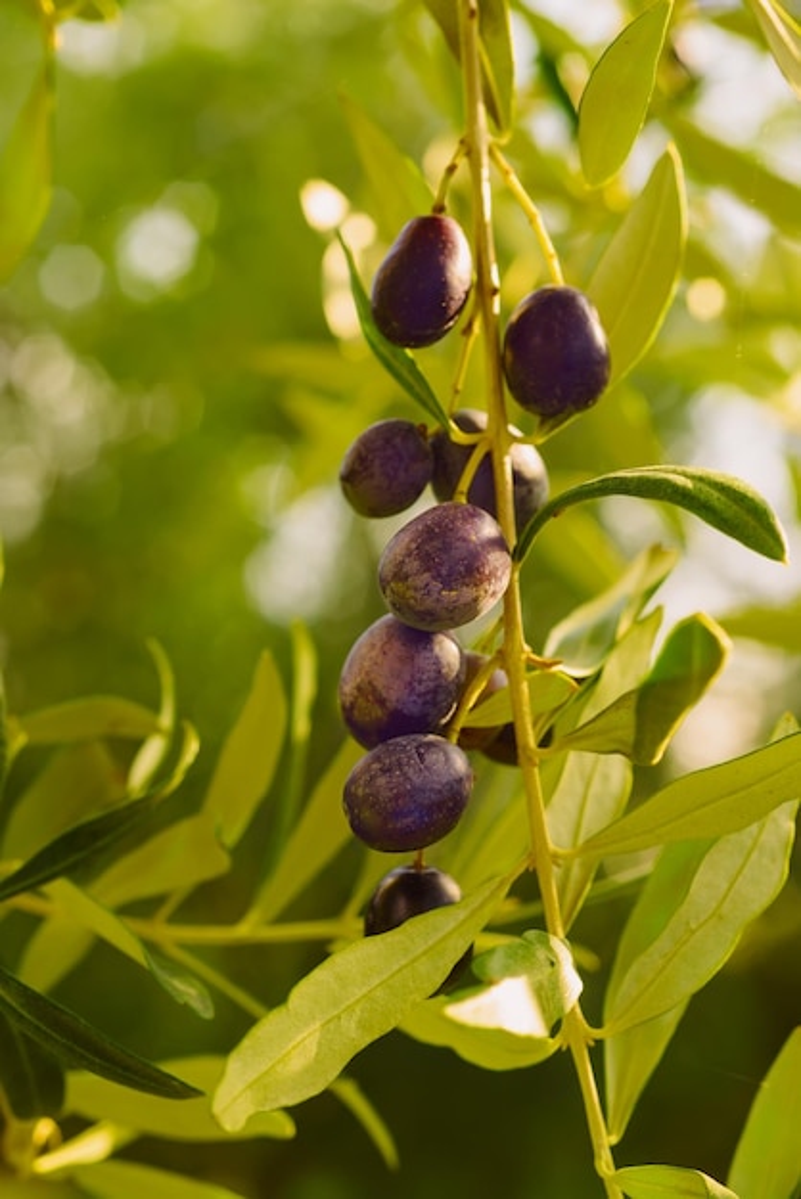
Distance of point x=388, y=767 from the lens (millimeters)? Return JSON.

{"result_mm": 311}

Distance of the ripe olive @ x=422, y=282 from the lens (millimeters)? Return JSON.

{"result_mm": 334}

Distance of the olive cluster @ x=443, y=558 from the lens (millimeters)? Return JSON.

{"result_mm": 306}

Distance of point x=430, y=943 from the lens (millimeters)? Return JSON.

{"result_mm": 298}

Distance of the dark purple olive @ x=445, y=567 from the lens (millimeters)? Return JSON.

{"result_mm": 306}

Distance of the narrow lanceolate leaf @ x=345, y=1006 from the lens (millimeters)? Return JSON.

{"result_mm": 289}

